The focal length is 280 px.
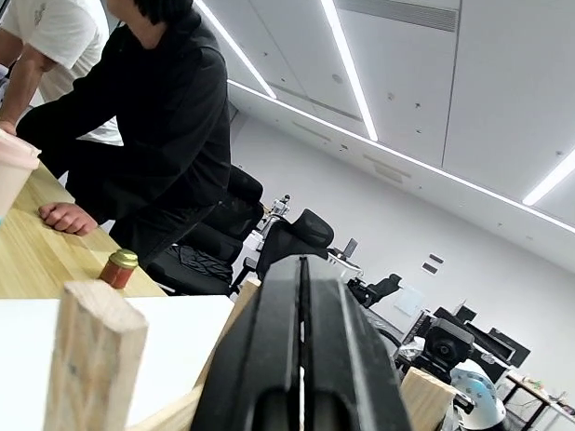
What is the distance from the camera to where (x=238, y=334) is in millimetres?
63

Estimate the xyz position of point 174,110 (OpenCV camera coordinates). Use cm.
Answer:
(-31.1, -28.8, 81.3)

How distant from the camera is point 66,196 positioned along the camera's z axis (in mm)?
871

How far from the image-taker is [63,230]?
671mm

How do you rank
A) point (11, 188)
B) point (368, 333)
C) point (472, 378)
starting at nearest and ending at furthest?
1. point (368, 333)
2. point (472, 378)
3. point (11, 188)

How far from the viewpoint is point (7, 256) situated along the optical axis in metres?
0.492

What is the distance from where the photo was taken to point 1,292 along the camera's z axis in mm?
414

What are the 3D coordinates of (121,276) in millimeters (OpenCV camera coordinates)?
(-335, 123, 572)

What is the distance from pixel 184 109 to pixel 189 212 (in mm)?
352

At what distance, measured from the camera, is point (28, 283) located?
1.513 ft

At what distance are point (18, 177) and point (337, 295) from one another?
0.625 m

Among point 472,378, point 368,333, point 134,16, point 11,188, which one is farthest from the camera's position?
point 134,16

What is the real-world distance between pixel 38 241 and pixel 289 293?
28.12 inches

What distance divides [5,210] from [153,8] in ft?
2.054

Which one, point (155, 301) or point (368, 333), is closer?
point (368, 333)

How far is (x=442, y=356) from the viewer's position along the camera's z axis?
0.365 metres

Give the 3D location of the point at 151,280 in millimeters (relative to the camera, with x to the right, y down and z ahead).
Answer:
(-327, 157, 677)

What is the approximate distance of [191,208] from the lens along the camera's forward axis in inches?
39.79

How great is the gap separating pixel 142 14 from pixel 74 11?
37.2 cm

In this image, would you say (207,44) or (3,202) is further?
(207,44)

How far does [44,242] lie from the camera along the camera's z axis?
58.9 centimetres
